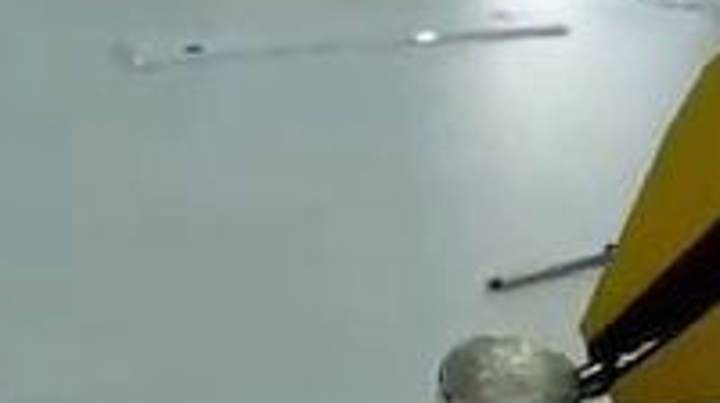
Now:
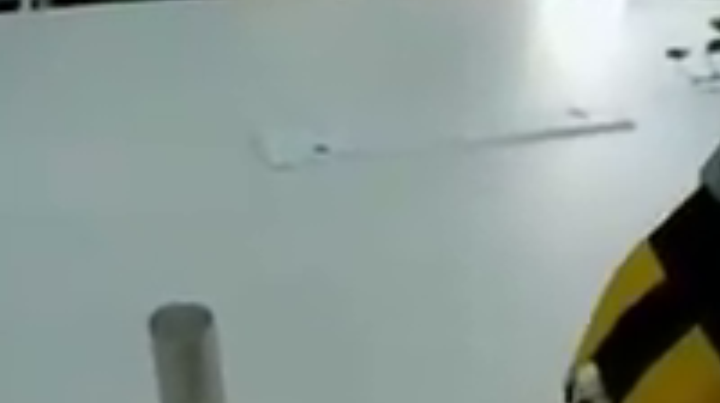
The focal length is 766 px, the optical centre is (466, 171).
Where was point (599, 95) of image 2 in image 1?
[532, 3]
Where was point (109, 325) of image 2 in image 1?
out of view
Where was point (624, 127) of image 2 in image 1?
[556, 32]
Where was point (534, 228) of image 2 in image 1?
[435, 130]
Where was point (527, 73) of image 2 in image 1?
out of view
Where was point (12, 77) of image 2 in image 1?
out of view
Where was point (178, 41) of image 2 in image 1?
out of view
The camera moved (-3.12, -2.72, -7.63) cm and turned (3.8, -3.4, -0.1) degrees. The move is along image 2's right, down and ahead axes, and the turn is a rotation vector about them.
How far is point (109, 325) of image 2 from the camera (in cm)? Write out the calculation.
Match in image 1: out of view, so can't triangulate
Depth ≈ 29.1 cm
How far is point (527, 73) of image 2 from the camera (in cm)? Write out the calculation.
Match in image 1: out of view, so can't triangulate
Depth ≈ 73.6 cm
